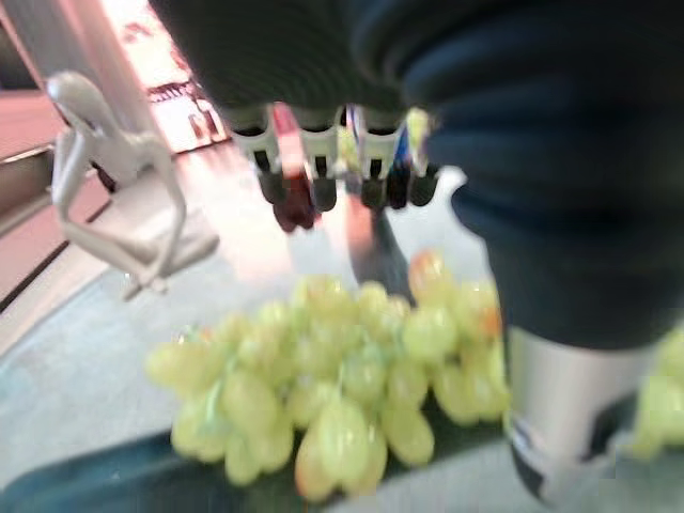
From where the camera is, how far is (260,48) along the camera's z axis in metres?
0.07

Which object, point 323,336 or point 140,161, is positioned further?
point 140,161

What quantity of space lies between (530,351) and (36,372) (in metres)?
0.37

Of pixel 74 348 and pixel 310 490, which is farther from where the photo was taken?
pixel 74 348

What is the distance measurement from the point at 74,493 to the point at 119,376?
0.09 meters

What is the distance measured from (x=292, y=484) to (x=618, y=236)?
163mm

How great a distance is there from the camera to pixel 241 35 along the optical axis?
65 mm

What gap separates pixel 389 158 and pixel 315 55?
80 millimetres

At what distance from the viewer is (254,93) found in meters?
0.08

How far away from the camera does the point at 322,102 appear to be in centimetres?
8.2

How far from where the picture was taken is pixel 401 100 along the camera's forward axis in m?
0.08

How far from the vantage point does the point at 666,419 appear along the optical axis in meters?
0.12

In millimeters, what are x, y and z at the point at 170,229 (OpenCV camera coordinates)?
(-188, -50, 355)

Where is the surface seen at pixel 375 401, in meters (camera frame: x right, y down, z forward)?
(0.011, 0.053, 0.142)

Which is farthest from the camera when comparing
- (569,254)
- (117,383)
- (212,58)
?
(117,383)

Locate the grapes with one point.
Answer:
[322,394]

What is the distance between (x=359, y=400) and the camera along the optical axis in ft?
0.45

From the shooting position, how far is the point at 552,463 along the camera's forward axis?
0.07 m
